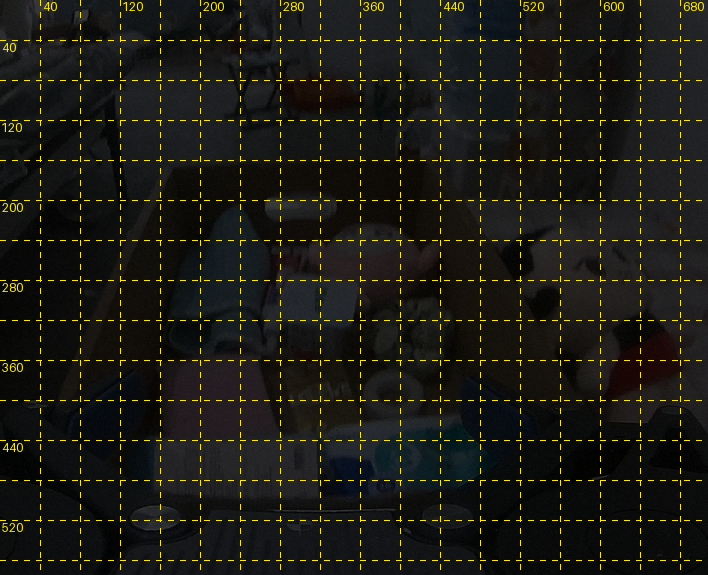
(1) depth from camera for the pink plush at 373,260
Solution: 17.2 in
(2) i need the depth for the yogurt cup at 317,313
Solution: 15.2 in
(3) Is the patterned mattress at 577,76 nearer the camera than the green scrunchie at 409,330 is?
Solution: no
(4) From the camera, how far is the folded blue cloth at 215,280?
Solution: 17.4 in
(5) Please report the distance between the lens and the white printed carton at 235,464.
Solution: 11.1 in
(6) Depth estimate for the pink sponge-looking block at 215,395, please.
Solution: 13.6 in
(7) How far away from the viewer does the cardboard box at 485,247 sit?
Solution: 14.7 in
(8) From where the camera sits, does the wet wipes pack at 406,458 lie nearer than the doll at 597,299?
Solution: yes
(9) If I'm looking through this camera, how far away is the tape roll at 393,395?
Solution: 15.6 in
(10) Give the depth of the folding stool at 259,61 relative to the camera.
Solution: 79.3 in
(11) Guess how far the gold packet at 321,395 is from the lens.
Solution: 14.1 in
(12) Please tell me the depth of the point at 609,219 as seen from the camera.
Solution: 25.0 in
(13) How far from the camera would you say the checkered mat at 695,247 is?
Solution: 23.6 in
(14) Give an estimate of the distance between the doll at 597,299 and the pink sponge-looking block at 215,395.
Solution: 11.6 in
